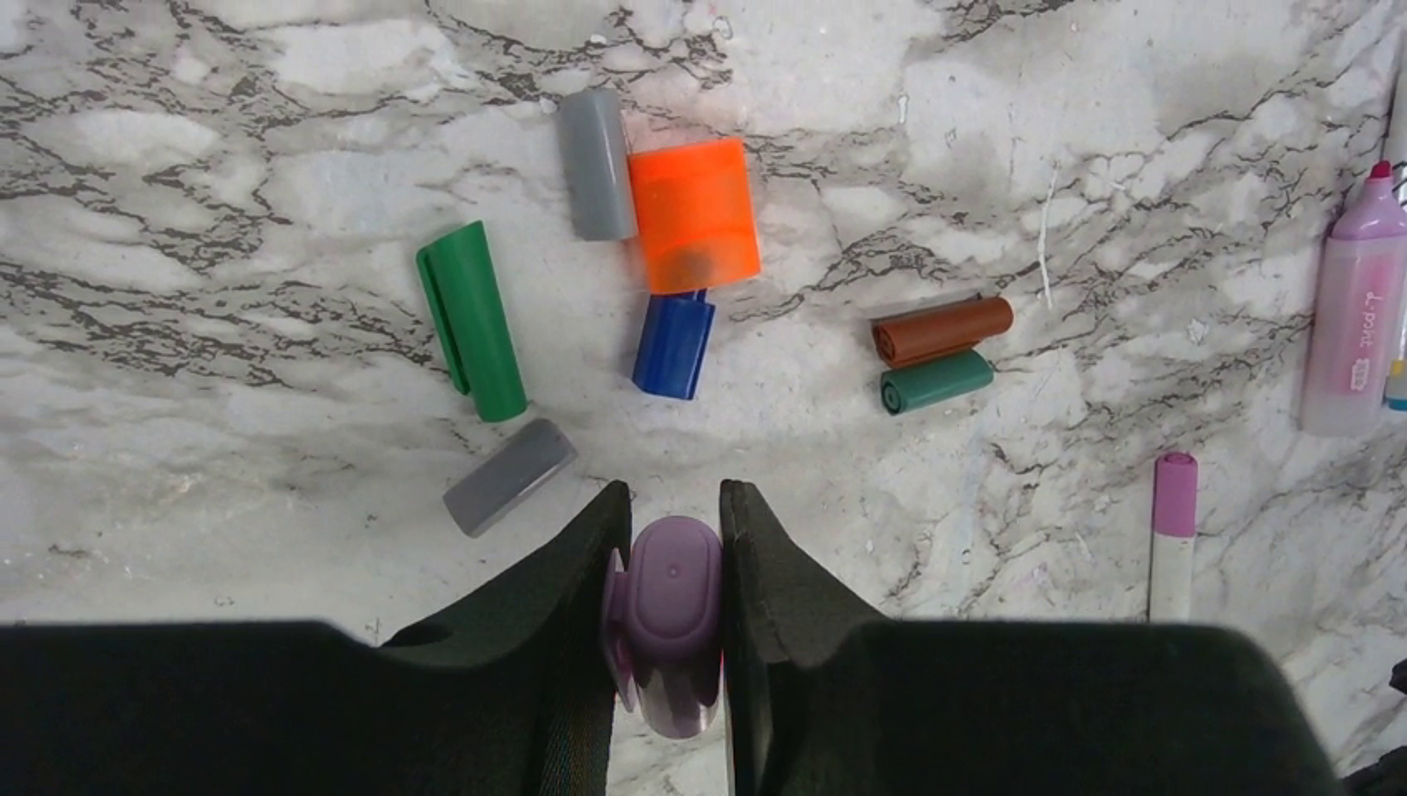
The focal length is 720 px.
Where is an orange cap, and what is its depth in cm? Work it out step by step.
Position in the image: (686, 178)
Edge pixels: (684, 146), (707, 288)
Apparent span = sqrt((707 - 684)^2 + (288 - 146)^2) = 144 px
Real span ≈ 3.0 cm
Distance = focal length * real span / apparent span = 720 * 3.0 / 144 = 15.0 cm
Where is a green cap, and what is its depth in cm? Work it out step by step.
Position in the image: (457, 264)
Edge pixels: (447, 234), (494, 421)
Apparent span = sqrt((494 - 447)^2 + (421 - 234)^2) = 193 px
Real span ≈ 4.0 cm
Distance = focal length * real span / apparent span = 720 * 4.0 / 193 = 14.9 cm
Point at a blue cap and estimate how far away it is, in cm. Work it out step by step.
Position in the image: (681, 314)
Edge pixels: (661, 396), (684, 294)
Apparent span = sqrt((684 - 661)^2 + (396 - 294)^2) = 105 px
Real span ≈ 2.4 cm
Distance = focal length * real span / apparent span = 720 * 2.4 / 105 = 16.5 cm
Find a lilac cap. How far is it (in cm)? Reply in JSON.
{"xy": [1175, 473], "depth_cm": 25.6}
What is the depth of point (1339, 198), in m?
0.258
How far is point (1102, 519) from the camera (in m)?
0.259
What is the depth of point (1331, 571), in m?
0.333
